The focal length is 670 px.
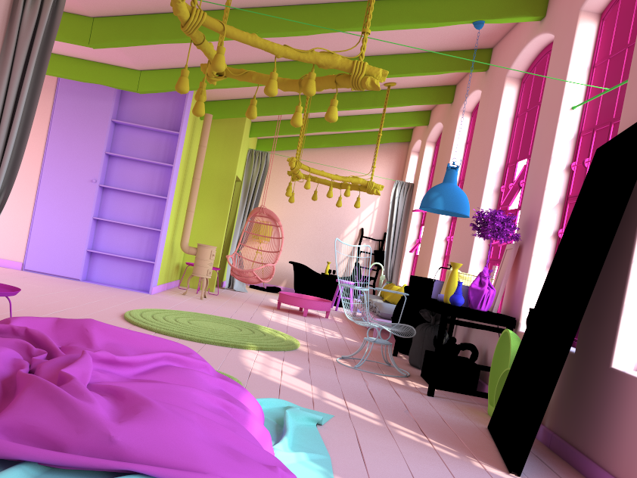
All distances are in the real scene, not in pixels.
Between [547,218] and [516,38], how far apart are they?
2890mm

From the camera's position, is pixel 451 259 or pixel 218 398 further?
pixel 451 259

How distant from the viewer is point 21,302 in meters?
6.72

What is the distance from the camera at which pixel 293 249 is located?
15.1 m

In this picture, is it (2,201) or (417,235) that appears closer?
(2,201)

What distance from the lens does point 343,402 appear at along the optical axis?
16.2 feet

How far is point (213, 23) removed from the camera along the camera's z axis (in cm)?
460

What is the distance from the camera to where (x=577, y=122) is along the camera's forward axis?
5950 millimetres

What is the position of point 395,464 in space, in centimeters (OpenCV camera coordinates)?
(42, 123, 363)

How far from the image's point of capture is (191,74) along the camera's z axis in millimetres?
8797

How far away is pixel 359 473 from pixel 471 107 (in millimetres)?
7824

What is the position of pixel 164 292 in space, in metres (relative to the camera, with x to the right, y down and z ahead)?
(-2.35, 0.81, 10.22)

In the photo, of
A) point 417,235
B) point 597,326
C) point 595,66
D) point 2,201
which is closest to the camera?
point 597,326

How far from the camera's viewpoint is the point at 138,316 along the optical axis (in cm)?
688

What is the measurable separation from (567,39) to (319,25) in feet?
7.80

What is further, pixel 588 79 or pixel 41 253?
pixel 41 253

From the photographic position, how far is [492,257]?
782cm

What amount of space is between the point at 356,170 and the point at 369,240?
1.59 metres

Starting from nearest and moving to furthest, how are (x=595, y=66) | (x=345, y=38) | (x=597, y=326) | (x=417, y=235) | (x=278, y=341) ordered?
(x=597, y=326) → (x=595, y=66) → (x=278, y=341) → (x=345, y=38) → (x=417, y=235)

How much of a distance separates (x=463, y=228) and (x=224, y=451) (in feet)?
21.6

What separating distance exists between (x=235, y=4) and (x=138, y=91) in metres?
2.62

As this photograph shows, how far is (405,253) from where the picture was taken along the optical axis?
42.3 feet

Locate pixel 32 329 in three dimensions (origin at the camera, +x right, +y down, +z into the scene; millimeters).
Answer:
(-1318, 416, 3077)
